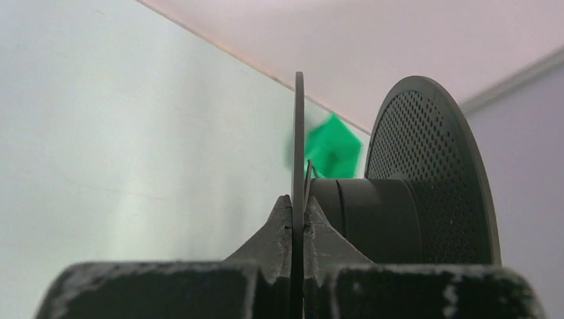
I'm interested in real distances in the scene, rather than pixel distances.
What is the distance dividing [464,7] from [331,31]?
0.296 metres

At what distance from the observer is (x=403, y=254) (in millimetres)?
150

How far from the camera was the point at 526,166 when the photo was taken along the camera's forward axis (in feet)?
2.699

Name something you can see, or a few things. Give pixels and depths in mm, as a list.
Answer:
- black reel (431, 171): 144 mm

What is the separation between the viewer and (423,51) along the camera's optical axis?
0.813 metres

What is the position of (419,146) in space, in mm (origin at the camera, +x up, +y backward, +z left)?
(6, -157, -66)

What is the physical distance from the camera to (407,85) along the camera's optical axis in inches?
6.81

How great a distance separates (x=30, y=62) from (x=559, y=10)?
103.3 centimetres

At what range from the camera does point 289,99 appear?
0.863 m

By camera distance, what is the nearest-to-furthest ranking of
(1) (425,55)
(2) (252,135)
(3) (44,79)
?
(3) (44,79), (2) (252,135), (1) (425,55)

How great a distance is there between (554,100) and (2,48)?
3.703ft

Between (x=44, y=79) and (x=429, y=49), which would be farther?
(x=429, y=49)

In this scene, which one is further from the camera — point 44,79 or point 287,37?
point 287,37

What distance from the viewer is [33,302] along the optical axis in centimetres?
37.7

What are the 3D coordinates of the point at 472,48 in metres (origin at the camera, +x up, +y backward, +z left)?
(0.278, -0.813, -0.478)

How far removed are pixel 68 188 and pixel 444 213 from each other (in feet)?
1.528

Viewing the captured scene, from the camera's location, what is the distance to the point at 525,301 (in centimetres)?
3.1

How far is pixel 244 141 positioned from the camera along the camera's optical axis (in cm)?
69.2
